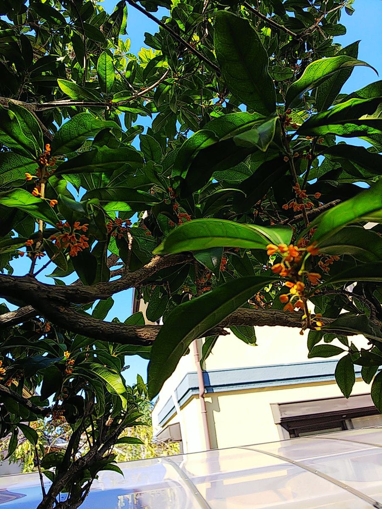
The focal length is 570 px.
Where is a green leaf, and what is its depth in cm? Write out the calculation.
Location: (221, 236)
Opposite edges: (153, 251), (291, 232)
Span in the image = √((291 - 153)² + (251 - 232)²) = 139 px
Actual span ≈ 10.0 cm
Depth = focal length · actual span / span in the image = 570 · 10.0 / 139 = 41.0 cm
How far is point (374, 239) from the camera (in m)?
0.415
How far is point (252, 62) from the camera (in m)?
0.429
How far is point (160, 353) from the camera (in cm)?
40.4
